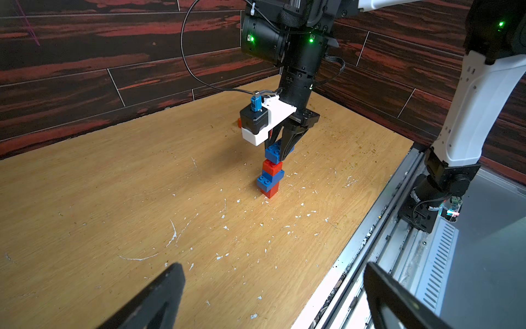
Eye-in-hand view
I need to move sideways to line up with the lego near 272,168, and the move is 0.7 cm right.
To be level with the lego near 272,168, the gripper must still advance 27.2 cm.
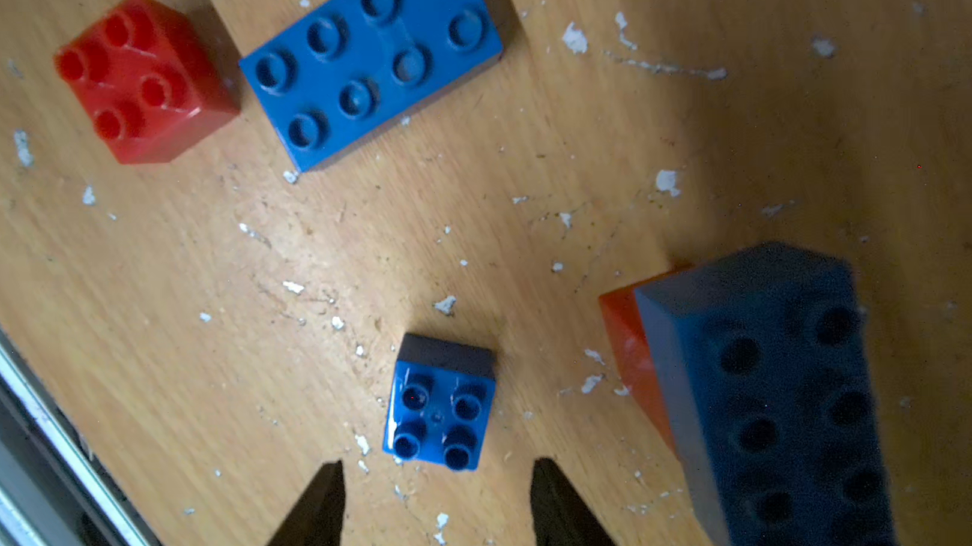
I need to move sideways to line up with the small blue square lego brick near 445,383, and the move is 0.5 cm right.
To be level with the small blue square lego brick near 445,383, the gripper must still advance 3.3 cm.
